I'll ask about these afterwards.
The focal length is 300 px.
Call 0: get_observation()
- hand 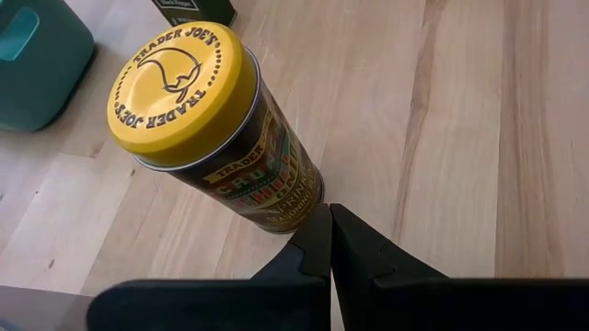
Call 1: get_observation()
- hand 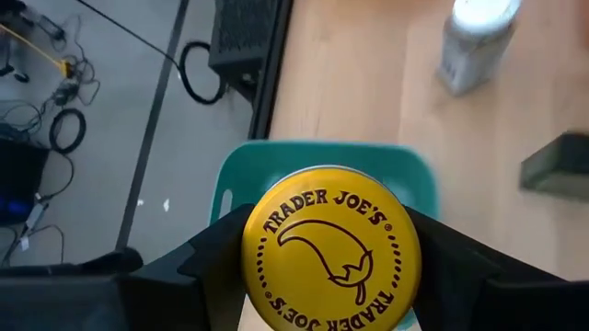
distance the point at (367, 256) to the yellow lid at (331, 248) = 0.9 centimetres
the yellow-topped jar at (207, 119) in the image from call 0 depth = 7.9 centimetres
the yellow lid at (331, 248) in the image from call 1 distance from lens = 7.3 centimetres
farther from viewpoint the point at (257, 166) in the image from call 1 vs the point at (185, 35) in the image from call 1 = The point at (185, 35) in the image from call 1
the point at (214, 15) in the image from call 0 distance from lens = 24.1 centimetres
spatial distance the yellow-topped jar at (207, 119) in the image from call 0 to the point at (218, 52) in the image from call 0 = 2.2 centimetres
